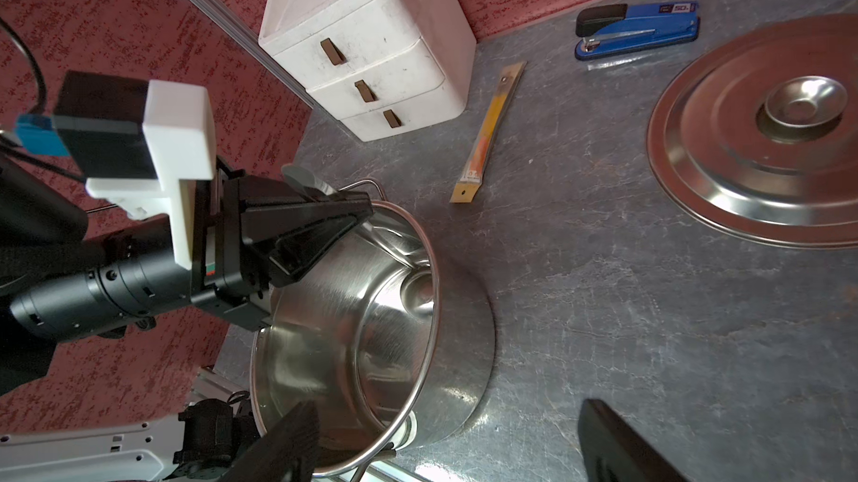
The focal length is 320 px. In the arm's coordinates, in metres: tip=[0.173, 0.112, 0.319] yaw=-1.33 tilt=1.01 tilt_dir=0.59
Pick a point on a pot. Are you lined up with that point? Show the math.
Pot: pixel (375, 344)
Spot straight below the gripper: (587, 413)
Gap right in the picture ≈ -0.289 m
Gap up in the picture ≈ 0.086 m
Picture right, in the arm's axes = (cos(yaw), sin(yaw)) = (cos(-1.33), sin(-1.33)) = (0.238, -0.971)
Picture up, in the arm's axes = (-sin(yaw), cos(yaw)) = (0.971, 0.238)
Move = gap right · picture right + gap up · picture up = -0.289 · (0.238, -0.971) + 0.086 · (0.971, 0.238) = (0.015, 0.301) m
New position = tip + move = (0.173, 0.112) + (0.015, 0.301) = (0.188, 0.413) m
Length of the move = √(0.015² + 0.301²) = 0.301 m
Lined up (within 0.02 m)? 0.301 ≥ 0.02, so no
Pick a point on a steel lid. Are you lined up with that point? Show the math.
Steel lid: pixel (775, 128)
Spot straight below the gripper: (587, 413)
Gap right in the picture ≈ 0.229 m
Gap up in the picture ≈ 0.244 m
Picture right, in the arm's axes = (cos(yaw), sin(yaw)) = (cos(-1.33), sin(-1.33)) = (0.238, -0.971)
Picture up, in the arm's axes = (-sin(yaw), cos(yaw)) = (0.971, 0.238)
Move = gap right · picture right + gap up · picture up = 0.229 · (0.238, -0.971) + 0.244 · (0.971, 0.238) = (0.291, -0.164) m
New position = tip + move = (0.173, 0.112) + (0.291, -0.164) = (0.464, -0.052) m
Length of the move = √(0.291² + (-0.164)²) = 0.334 m
Lined up (within 0.02 m)? 0.334 ≥ 0.02, so no
